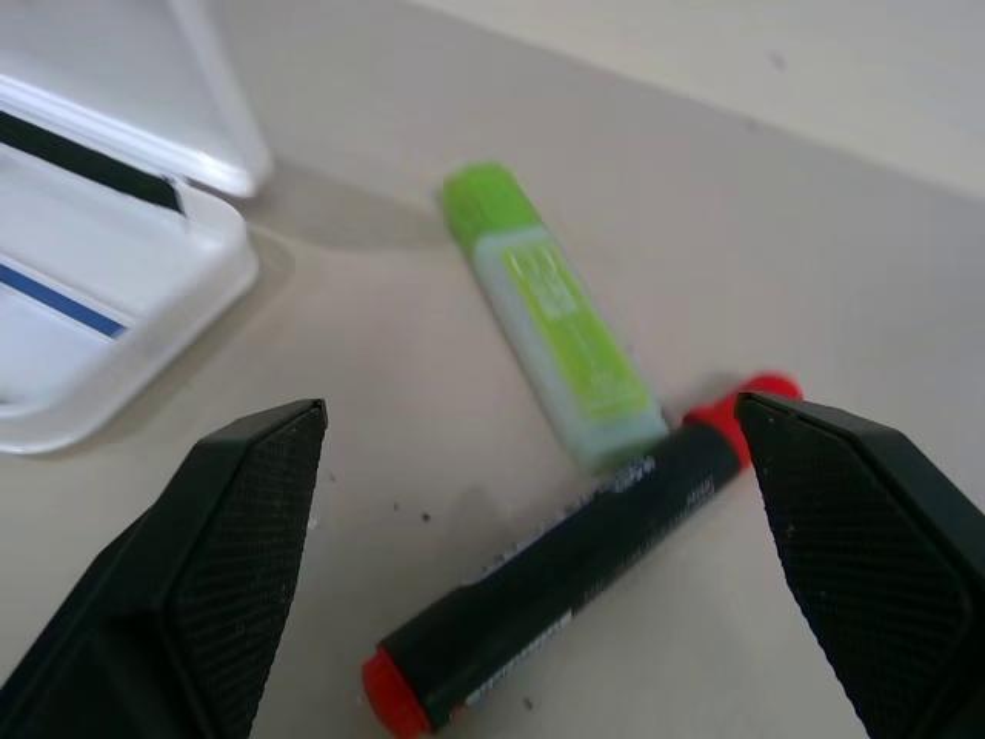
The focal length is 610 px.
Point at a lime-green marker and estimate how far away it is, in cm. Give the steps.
Position in the image: (553, 316)
Edge pixels: (506, 338), (584, 292)
Size in pixels = sqrt((584 - 506)**2 + (338 - 292)**2) = 91 px
Physical size ~ 2.7 cm
Distance = focal length * physical size / size in pixels = 610 * 2.7 / 91 = 18.1 cm
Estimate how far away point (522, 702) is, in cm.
12.5
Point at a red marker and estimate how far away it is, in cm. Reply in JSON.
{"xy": [584, 571], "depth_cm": 13.3}
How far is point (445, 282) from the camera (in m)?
0.20
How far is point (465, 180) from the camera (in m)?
0.21
